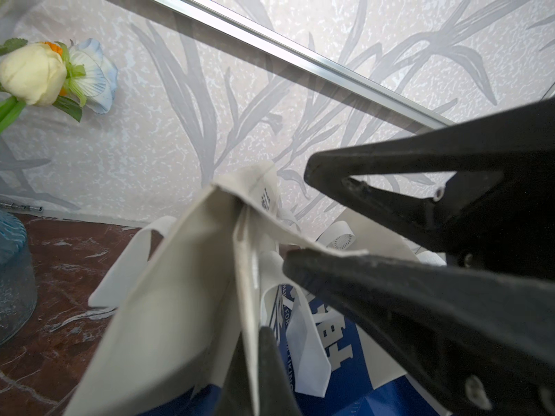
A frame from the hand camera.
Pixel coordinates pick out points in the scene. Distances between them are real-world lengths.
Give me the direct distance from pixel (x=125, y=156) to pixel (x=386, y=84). They're about 57.0 centimeters apart.
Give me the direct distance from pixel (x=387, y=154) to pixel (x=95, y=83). They're about 37.9 centimeters apart.
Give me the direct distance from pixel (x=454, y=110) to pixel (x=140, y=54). They're about 72.3 centimeters apart.
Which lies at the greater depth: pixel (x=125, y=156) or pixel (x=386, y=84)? Pixel (x=386, y=84) is further away.
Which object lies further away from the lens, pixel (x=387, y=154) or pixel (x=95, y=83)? Pixel (x=95, y=83) is the farther one.
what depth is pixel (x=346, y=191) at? Roughly 9.9 centimeters.
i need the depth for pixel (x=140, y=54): It's about 36.1 centimeters away.
